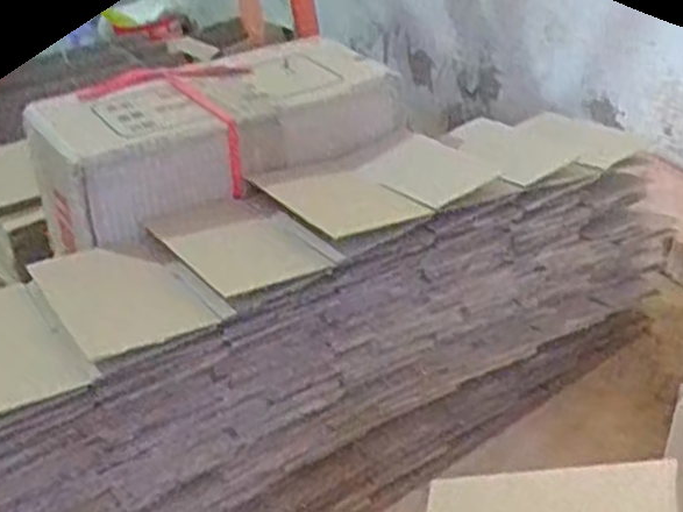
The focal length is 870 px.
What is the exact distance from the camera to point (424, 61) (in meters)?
1.285

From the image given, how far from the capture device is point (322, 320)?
1.898ft

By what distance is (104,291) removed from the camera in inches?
24.46

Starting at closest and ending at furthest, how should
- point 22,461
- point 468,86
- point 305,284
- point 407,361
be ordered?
1. point 22,461
2. point 305,284
3. point 407,361
4. point 468,86

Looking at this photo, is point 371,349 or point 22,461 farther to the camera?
point 371,349

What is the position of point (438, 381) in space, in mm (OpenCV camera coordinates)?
(74, 96, 665)

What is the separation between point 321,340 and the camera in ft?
1.919

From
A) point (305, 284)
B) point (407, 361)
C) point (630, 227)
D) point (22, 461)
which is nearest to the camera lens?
point (22, 461)

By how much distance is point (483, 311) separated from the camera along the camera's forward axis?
2.182 ft

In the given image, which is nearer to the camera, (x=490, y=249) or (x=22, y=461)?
(x=22, y=461)

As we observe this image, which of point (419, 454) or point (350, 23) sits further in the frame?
point (350, 23)

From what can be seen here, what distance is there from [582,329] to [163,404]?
0.385m

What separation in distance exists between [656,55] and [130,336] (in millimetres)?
689

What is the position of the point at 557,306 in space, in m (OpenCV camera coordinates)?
(0.181, 0.042, 0.719)

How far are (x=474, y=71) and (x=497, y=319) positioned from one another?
624mm

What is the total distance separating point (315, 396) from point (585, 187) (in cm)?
26.4

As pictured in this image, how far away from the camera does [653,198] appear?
0.919 m

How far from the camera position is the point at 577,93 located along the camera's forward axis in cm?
109.7

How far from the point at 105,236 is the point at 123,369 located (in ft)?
0.500

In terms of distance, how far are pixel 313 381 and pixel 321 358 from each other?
17 millimetres

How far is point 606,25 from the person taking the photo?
1024 millimetres

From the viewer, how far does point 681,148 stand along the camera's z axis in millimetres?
1008

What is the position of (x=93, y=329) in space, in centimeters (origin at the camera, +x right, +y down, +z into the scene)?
(-16.7, 5.0, 59.8)
